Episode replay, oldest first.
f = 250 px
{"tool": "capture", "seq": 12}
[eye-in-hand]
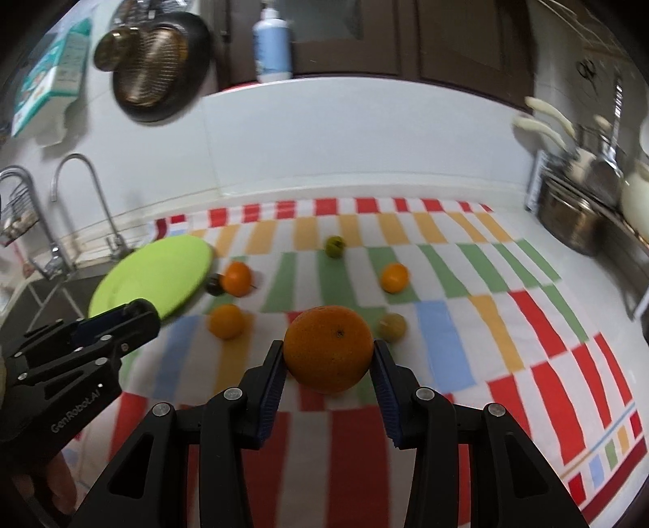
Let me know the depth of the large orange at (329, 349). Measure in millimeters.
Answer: 97 mm
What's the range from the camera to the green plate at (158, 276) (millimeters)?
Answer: 316 mm
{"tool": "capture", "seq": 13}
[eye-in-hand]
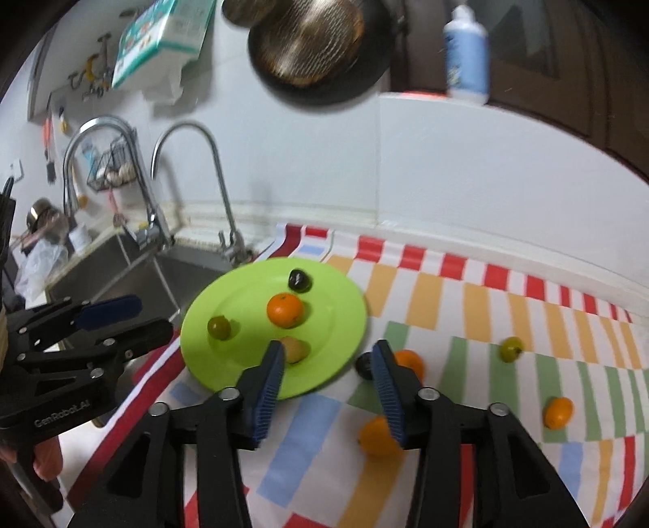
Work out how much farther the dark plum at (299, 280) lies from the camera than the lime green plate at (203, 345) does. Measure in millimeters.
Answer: 61 mm
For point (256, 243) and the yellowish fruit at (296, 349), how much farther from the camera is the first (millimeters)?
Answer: 226 mm
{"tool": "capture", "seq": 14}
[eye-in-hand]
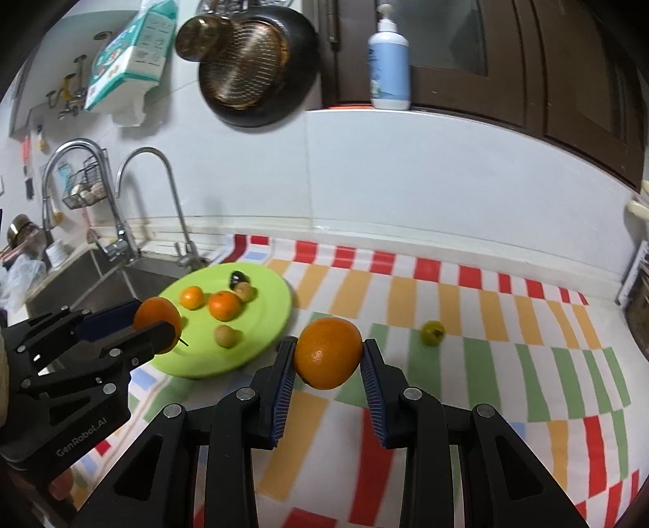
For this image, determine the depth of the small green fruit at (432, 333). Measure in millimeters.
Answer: 257 mm
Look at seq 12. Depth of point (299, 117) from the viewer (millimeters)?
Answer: 364 mm
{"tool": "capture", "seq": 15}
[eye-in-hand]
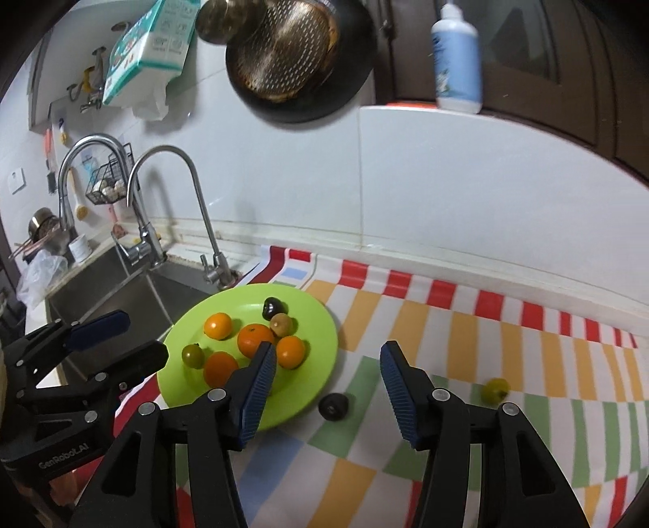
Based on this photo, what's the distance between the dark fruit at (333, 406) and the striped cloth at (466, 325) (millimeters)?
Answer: 200 mm
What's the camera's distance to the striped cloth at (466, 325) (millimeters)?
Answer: 284 mm
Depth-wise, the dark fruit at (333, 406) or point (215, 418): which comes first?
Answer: Point (215, 418)
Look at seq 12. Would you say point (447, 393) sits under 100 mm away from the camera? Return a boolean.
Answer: False
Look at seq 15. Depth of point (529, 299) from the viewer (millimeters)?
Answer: 276 mm
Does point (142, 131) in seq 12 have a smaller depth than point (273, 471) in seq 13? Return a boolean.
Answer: False
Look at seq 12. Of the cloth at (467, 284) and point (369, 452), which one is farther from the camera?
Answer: The cloth at (467, 284)
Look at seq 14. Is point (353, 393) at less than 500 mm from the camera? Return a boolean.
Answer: True
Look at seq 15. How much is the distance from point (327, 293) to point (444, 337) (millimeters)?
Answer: 174 mm
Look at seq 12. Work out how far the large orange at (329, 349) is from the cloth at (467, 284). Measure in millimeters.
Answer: 254 mm
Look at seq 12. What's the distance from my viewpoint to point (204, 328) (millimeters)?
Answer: 247 mm
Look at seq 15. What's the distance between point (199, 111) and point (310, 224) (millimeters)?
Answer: 312 mm
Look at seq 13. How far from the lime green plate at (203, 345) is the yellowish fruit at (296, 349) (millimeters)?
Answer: 112 mm
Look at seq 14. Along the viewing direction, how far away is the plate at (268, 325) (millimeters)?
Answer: 286 mm
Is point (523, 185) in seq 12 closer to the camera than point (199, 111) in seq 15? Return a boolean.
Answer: False
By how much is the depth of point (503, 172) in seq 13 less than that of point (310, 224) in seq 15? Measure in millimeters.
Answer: 139 mm
